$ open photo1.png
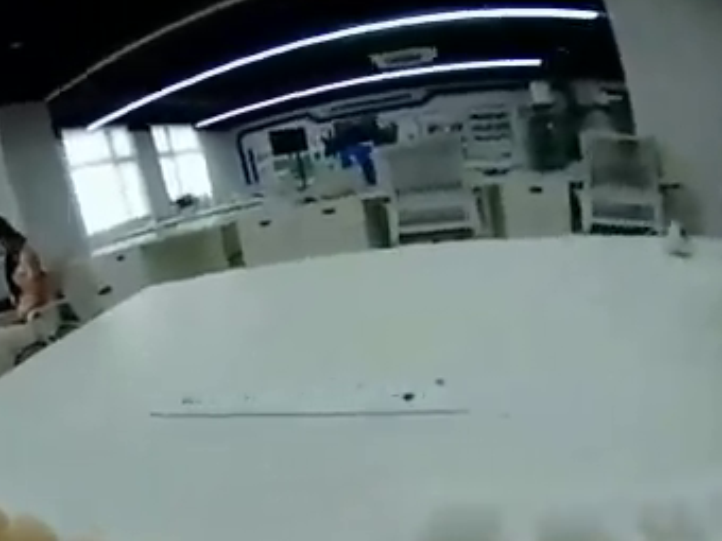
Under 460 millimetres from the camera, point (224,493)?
yes
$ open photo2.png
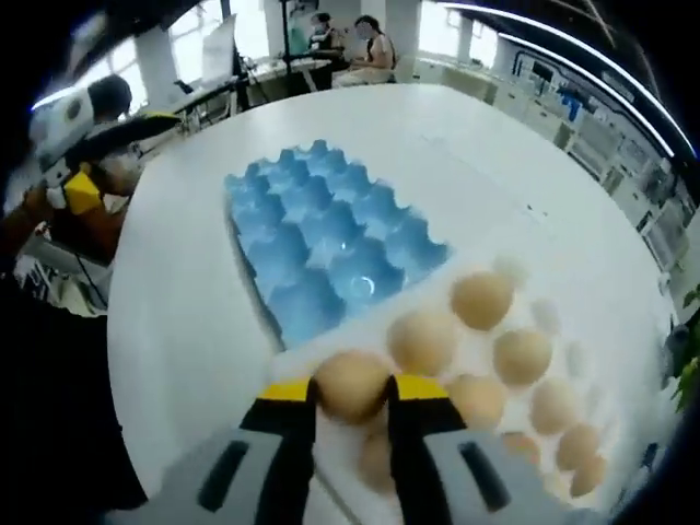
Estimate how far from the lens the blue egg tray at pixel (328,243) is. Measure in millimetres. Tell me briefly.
Roughly 189 millimetres.
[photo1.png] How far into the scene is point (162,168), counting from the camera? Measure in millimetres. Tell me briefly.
I'd say 5929 millimetres.
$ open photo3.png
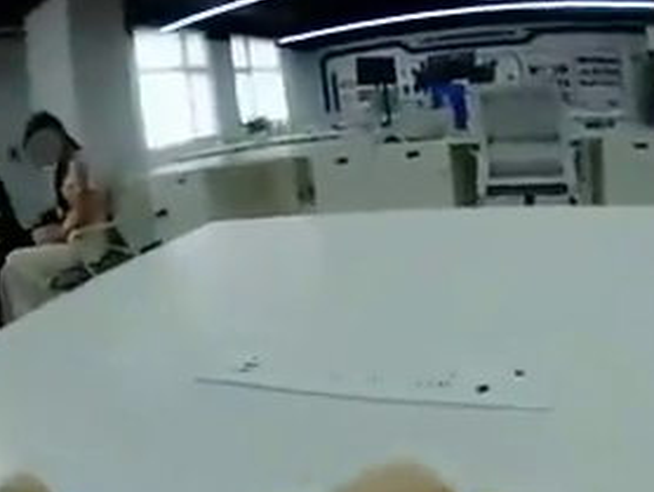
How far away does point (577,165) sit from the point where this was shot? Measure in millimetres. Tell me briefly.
Approximately 2254 millimetres.
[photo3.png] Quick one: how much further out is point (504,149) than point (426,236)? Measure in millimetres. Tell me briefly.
Just about 1519 millimetres.
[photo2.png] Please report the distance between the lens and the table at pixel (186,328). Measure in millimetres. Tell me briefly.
The table at pixel (186,328) sits about 167 millimetres away.
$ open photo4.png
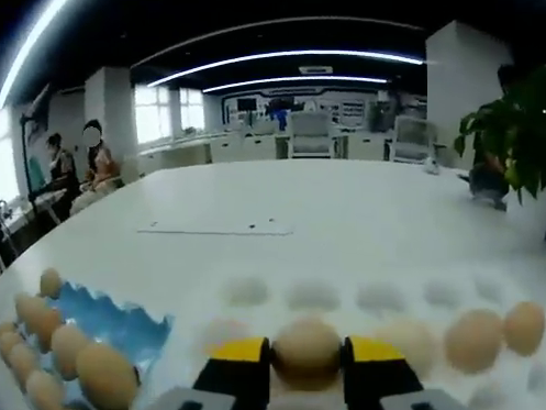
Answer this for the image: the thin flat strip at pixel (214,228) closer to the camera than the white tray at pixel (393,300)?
no
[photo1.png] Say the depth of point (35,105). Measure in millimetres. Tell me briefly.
About 3403 millimetres.
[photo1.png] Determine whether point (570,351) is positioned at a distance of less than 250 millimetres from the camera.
no
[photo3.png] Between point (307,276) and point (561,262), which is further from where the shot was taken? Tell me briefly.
Point (307,276), I'd say.
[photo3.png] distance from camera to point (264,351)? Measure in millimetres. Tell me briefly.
About 449 millimetres from the camera.
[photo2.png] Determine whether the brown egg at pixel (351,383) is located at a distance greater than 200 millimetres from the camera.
no
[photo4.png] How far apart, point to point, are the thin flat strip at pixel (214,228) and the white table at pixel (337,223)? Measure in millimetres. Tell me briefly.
Around 190 millimetres.
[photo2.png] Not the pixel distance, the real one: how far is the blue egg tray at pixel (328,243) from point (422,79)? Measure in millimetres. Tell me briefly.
They're about 3340 millimetres apart.
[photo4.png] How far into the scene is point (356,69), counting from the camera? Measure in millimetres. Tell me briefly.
Depth: 5266 millimetres.
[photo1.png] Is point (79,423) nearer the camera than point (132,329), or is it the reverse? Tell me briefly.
Point (79,423) is closer to the camera.
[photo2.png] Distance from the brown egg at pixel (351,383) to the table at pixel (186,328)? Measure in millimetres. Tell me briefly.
Close to 165 millimetres.
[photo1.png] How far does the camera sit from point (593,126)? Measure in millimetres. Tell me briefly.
6218 millimetres, roughly.
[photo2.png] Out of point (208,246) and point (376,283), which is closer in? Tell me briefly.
Point (376,283).
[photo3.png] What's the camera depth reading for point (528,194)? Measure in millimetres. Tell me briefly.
2269 millimetres or so.
